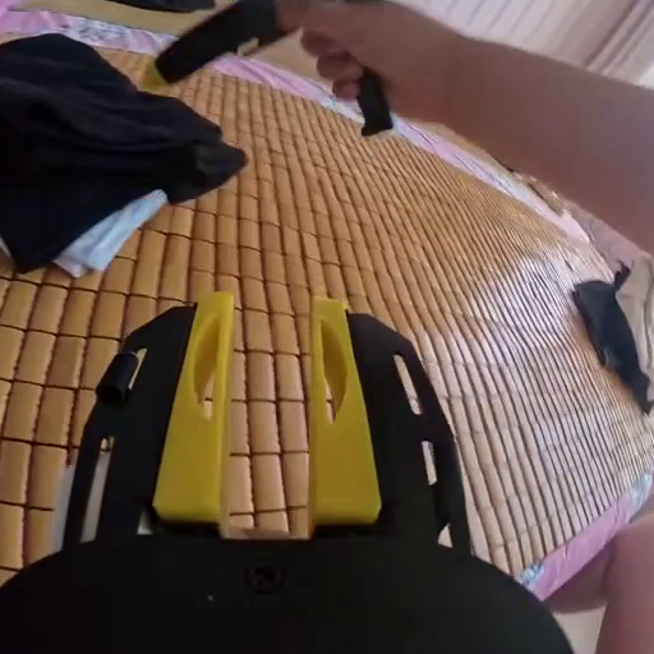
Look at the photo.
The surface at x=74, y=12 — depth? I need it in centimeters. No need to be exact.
45 centimeters.
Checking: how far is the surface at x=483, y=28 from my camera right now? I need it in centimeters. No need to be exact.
130 centimeters.
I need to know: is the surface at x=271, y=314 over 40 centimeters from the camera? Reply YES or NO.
NO.
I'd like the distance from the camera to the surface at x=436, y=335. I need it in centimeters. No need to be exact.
38 centimeters.
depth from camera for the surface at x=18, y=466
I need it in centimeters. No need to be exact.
14 centimeters.
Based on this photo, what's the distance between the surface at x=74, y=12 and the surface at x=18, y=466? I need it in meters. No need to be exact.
0.90 meters.
